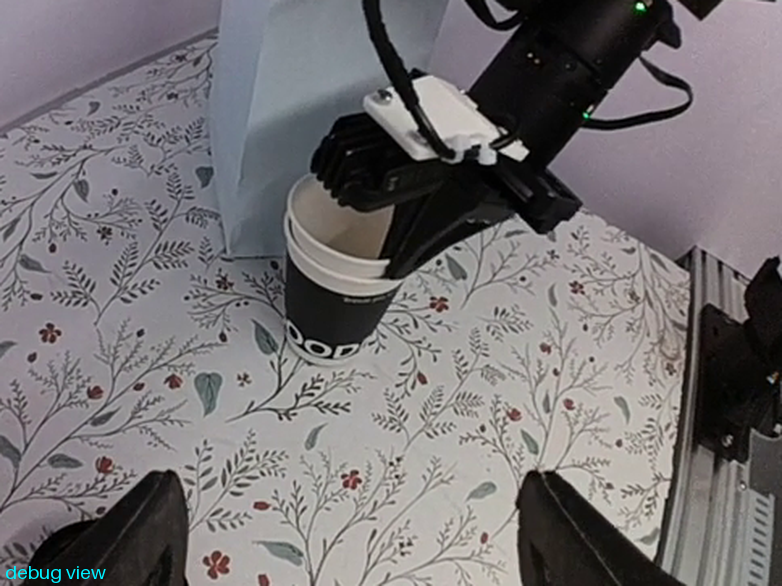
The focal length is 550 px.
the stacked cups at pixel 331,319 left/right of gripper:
left
